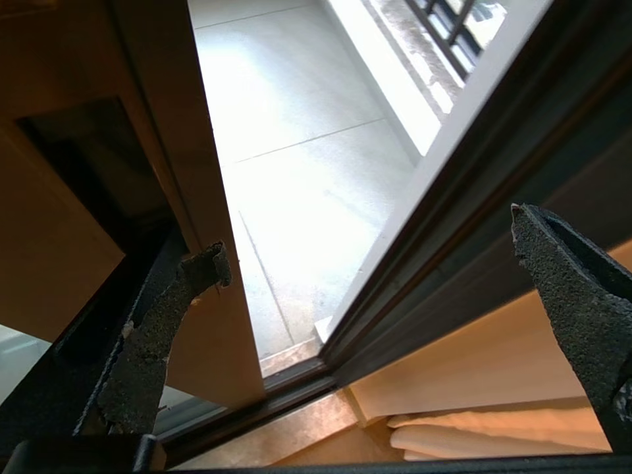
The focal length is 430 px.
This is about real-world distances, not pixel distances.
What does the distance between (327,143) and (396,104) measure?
26.9cm

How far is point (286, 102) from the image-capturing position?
1523 mm

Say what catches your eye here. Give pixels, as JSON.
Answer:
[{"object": "stile", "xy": [197, 152]}, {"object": "beige wall", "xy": [525, 368]}]

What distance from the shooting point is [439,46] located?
1264mm

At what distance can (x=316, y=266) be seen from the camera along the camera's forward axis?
4.243ft

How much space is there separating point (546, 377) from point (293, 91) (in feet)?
4.504

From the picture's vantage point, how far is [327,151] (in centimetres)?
146.9

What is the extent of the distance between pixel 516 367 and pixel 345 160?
112.8 centimetres

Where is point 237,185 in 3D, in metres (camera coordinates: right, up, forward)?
(-0.253, 0.163, 1.359)

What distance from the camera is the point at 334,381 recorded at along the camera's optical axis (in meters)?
1.139

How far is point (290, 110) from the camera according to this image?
1.513 metres

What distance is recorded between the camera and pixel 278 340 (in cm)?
119.3

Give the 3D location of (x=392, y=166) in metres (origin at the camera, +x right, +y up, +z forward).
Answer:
(0.265, 0.248, 1.481)

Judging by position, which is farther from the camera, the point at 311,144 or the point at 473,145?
the point at 311,144

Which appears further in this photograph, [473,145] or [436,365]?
[436,365]

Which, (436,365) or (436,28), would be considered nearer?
(436,365)

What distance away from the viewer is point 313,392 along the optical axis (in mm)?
1123

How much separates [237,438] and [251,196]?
0.702m
